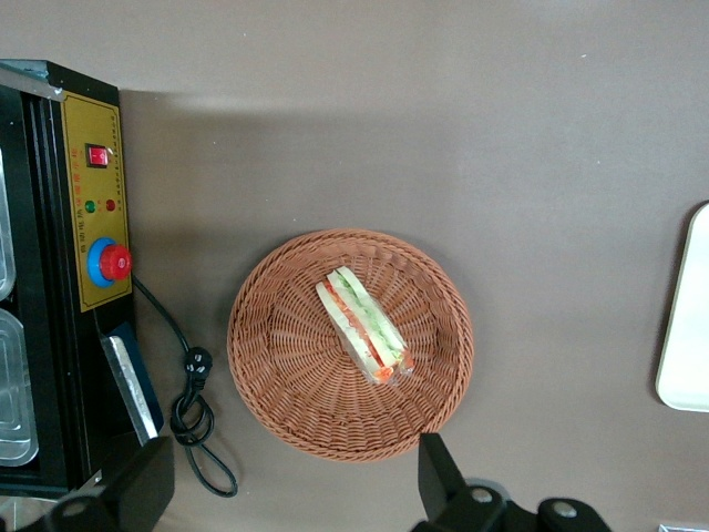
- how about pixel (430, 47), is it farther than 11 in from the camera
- yes
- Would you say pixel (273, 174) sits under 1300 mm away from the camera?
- yes
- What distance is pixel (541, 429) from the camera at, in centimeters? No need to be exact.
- roughly 57 cm
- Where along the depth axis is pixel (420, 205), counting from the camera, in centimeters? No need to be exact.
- roughly 53 cm
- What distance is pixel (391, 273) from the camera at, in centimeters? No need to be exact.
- roughly 53 cm
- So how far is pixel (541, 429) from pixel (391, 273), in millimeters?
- roughly 294 mm
